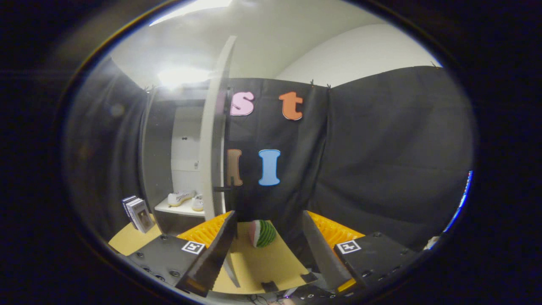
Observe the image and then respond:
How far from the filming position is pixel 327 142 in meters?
1.01

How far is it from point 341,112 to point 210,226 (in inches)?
41.29

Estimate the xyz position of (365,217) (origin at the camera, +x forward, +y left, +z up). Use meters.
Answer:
(0.616, -0.536, -0.405)

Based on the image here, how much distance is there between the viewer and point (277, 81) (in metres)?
0.96

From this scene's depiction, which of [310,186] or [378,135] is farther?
[310,186]

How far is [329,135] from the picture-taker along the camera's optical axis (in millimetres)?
988

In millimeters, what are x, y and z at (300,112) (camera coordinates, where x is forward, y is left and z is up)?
(1003, -204, 406)

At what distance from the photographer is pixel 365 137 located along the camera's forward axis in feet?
2.29

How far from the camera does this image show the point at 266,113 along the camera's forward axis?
3.161 feet

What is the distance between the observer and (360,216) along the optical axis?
0.65 m

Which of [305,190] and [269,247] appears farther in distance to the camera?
[305,190]

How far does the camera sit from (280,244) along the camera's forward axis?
0.68 m

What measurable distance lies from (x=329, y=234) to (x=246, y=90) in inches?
43.06

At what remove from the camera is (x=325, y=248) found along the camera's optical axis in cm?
7.2

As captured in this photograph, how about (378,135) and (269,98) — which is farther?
(269,98)

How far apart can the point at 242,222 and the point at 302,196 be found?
1.803 ft

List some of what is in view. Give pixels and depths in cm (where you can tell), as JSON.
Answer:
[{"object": "watermelon-slice toy", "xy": [262, 233], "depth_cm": 68.6}, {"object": "dark handle", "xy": [222, 189]}, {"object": "shoe cabinet", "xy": [185, 140], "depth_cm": 69.2}, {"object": "tan table", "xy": [262, 266]}]

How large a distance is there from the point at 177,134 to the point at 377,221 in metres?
1.29
